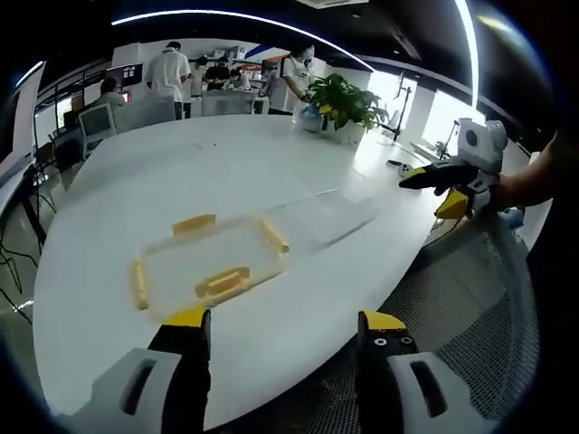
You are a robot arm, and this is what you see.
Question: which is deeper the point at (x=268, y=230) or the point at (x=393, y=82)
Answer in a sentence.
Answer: The point at (x=393, y=82) sits farther back.

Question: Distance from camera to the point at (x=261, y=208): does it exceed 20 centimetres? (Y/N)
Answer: Y

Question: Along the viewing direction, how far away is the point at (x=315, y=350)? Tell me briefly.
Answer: Roughly 16 centimetres from the viewpoint.

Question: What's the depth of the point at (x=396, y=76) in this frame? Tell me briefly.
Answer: Estimated at 351 centimetres.

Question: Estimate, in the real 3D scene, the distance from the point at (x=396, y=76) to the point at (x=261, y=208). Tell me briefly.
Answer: Roughly 609 centimetres in a straight line.

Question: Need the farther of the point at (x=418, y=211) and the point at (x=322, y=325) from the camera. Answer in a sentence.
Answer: The point at (x=418, y=211) is the more distant one.

